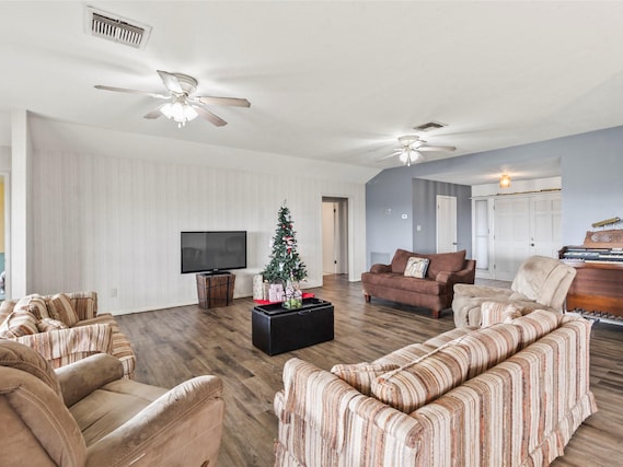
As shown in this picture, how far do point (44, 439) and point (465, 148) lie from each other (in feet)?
20.1

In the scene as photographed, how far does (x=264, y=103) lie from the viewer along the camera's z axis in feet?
11.3

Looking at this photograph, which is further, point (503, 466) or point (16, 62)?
point (16, 62)

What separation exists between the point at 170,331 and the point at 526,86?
4759 millimetres

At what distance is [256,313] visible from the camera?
346cm

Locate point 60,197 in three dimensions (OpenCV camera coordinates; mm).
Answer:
(-3590, -518, 4544)

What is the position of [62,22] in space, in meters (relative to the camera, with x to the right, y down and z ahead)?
(-1.58, -1.34, 2.02)

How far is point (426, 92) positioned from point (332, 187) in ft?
14.3

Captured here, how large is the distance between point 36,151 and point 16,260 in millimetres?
1855

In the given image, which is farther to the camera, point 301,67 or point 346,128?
point 346,128

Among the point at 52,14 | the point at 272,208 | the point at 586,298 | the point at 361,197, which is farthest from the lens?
the point at 361,197

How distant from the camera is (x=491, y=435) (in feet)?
4.41

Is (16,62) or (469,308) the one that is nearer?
(16,62)

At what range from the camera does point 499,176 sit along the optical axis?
7.00m

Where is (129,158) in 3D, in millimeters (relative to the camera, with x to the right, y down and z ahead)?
(-2857, -1187, 5007)

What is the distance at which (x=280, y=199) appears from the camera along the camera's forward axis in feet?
21.8

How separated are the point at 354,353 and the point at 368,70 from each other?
268 cm

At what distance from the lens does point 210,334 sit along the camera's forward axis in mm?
3953

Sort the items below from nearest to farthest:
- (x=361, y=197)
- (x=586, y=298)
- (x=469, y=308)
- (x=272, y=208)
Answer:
(x=469, y=308) → (x=586, y=298) → (x=272, y=208) → (x=361, y=197)

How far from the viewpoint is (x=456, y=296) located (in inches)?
151

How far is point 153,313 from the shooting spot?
4.97 metres

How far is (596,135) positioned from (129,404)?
6230 mm

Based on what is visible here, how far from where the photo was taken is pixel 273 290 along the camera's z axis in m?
5.71
